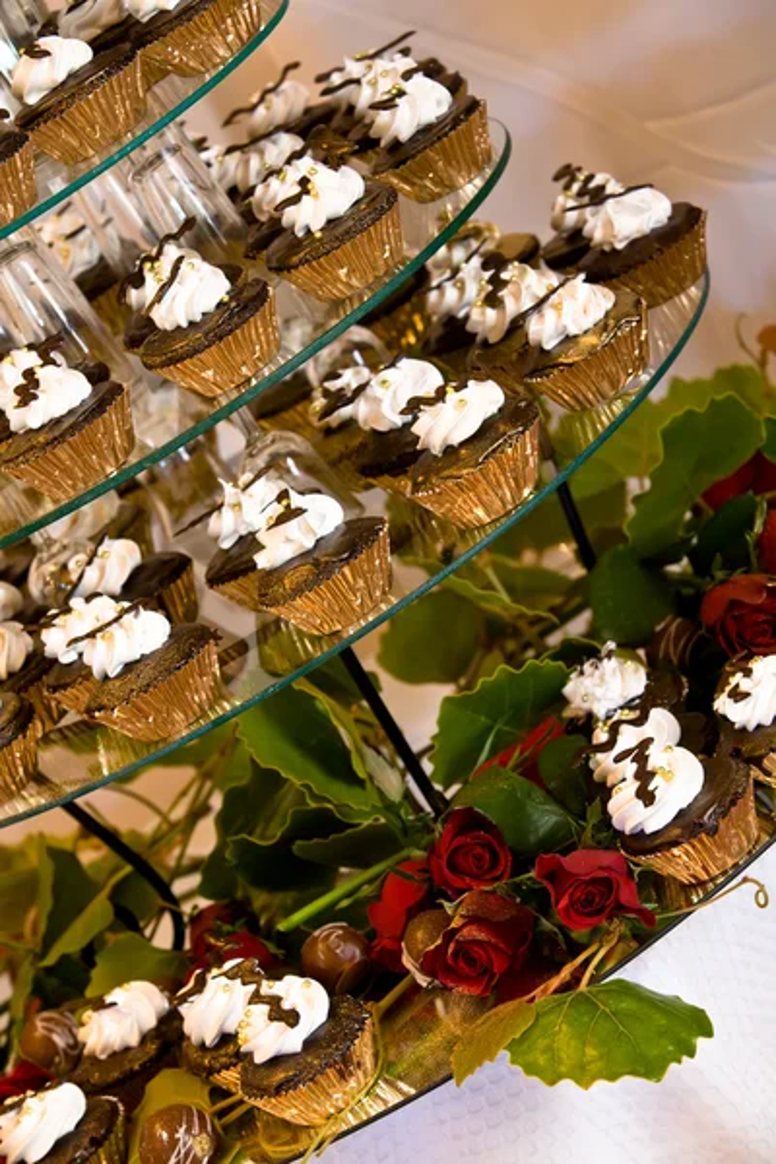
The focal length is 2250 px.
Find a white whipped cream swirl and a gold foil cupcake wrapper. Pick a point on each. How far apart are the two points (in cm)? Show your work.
White whipped cream swirl: at (183, 291), depth ~ 78.6 cm
Gold foil cupcake wrapper: at (328, 592), depth ~ 78.0 cm
Gap in the image plane ~ 11.7 cm
Depth gap = 78.6 - 78.0 = 0.6 cm
Total distance = sqrt(gap in the image plane**2 + depth gap**2) = sqrt(11.7**2 + 0.6**2) = 11.7 cm
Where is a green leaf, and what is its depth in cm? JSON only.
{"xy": [608, 1034], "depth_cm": 73.1}
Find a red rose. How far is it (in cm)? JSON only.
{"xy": [590, 887], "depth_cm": 75.3}
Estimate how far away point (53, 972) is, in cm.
95.1
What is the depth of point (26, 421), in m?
0.780
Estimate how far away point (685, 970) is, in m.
0.784
